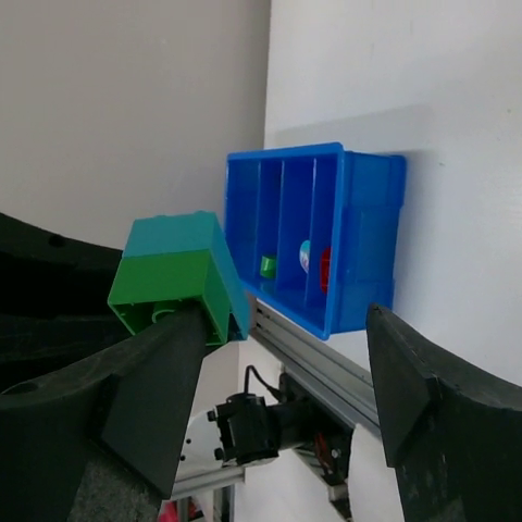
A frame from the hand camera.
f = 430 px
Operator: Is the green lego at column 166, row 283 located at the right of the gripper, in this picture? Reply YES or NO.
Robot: NO
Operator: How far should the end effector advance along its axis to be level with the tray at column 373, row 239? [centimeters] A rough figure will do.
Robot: 22 centimeters
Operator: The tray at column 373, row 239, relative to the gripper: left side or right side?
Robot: right
